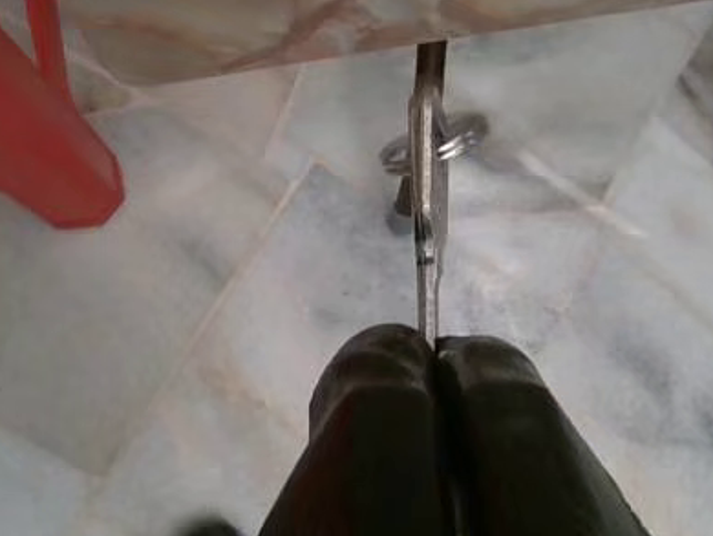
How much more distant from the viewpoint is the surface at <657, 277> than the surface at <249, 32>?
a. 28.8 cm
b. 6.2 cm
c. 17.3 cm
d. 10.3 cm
a. 28.8 cm
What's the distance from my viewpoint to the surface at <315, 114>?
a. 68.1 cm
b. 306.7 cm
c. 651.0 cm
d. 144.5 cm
a. 68.1 cm
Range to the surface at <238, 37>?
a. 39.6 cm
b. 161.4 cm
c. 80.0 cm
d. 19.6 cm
a. 39.6 cm
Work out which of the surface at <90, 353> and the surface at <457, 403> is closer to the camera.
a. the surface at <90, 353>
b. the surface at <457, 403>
b. the surface at <457, 403>
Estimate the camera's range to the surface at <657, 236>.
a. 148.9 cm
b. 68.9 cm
b. 68.9 cm
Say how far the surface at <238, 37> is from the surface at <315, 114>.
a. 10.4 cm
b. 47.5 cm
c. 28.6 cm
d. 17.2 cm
c. 28.6 cm
